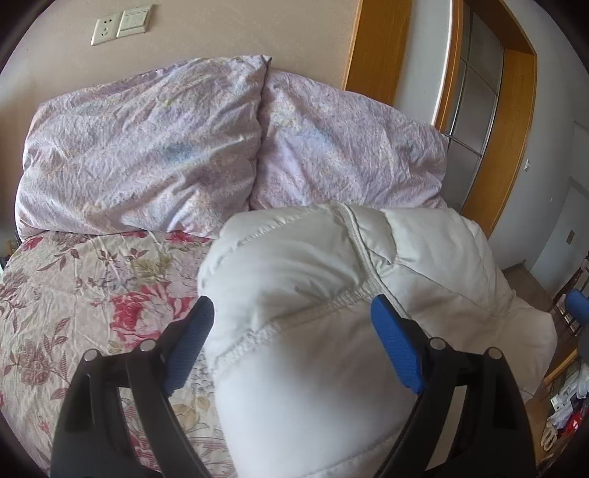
### I wonder if the surface at <197, 400> is further away from the camera than the surface at <278, 146>. Format: JSON
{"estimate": false}

### How much extra distance from the camera does the surface at <425, 71> have compared with the surface at <101, 227>? I need it in m. A rough figure will do. Format: JSON
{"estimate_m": 0.16}

### distance from camera to the surface at <208, 414>? I need it in m. A rough figure will do. Format: JSON
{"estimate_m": 0.15}

### What's the range from the camera to the surface at <317, 53>? I need it in m. A rough figure will do. Format: JSON
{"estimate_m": 0.41}

